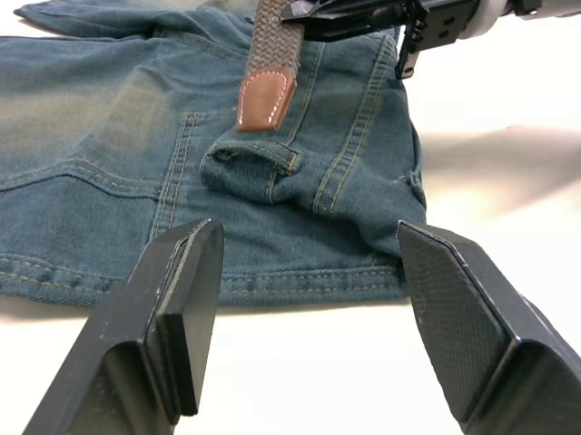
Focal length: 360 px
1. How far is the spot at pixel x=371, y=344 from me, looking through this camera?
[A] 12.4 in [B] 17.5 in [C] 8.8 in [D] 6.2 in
D
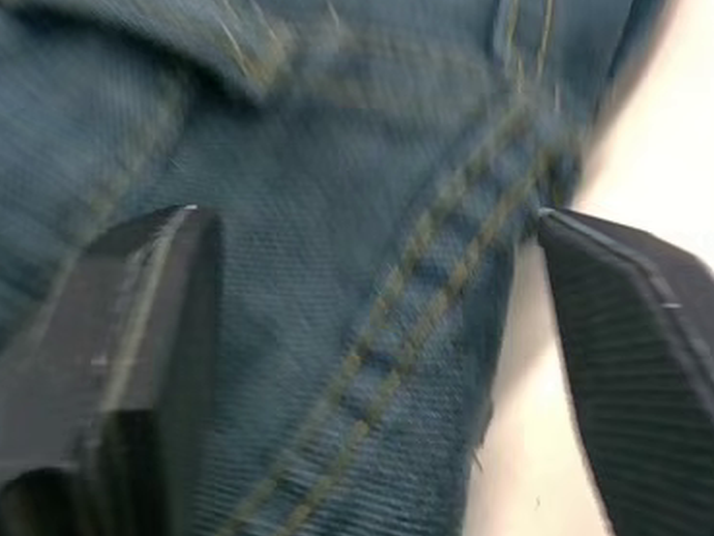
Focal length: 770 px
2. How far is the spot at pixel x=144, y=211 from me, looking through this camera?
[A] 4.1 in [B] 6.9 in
A
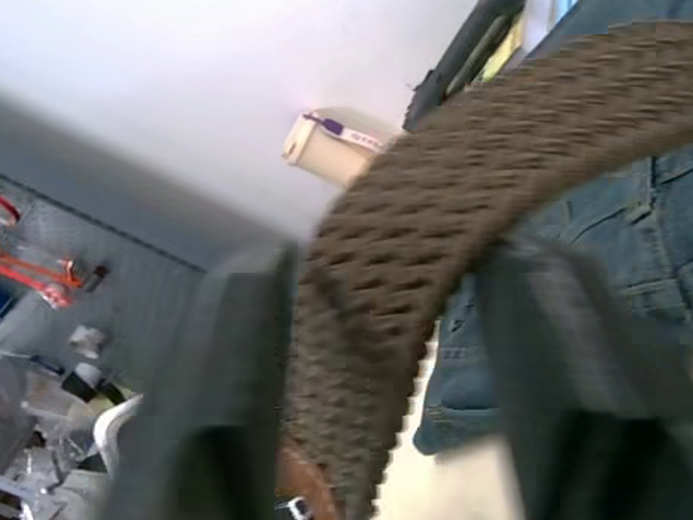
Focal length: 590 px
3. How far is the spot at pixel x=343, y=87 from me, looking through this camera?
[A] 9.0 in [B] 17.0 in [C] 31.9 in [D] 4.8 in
C
